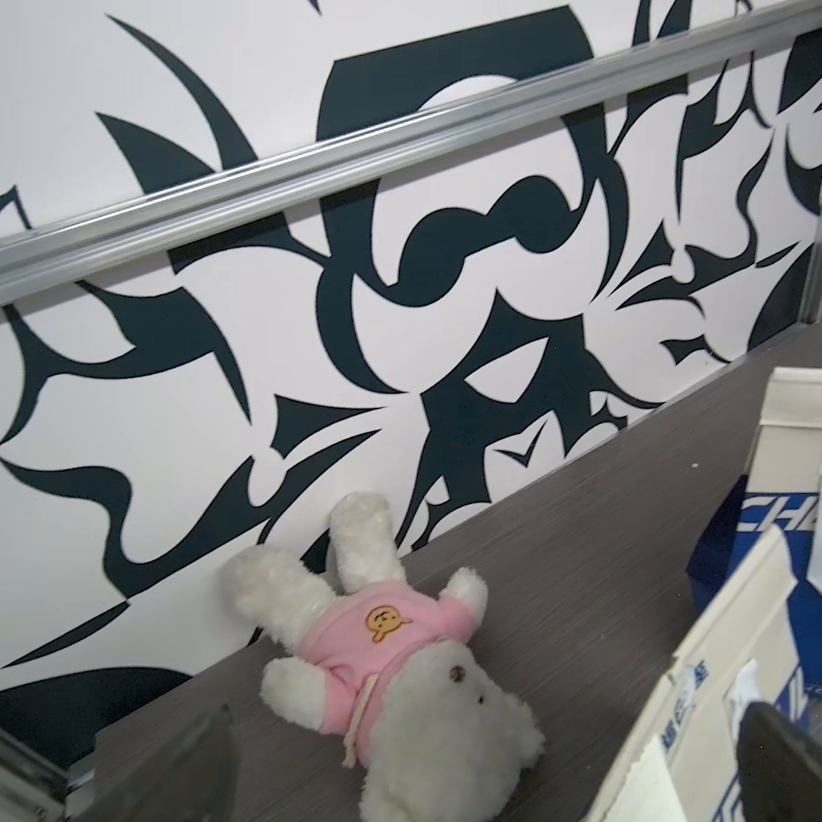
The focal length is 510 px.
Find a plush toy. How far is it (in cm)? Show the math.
Position in the image: (383, 678)
Edge pixels: (302, 725), (481, 617)
Span in the image = sqrt((481 - 302)^2 + (725 - 617)^2) = 209 px
Actual span: about 17.2 cm
Distance from the camera = focal length * actual span / span in the image = 510 * 17.2 / 209 = 42.0 cm
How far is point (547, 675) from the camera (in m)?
0.483
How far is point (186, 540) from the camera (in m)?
0.475
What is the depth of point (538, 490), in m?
0.671
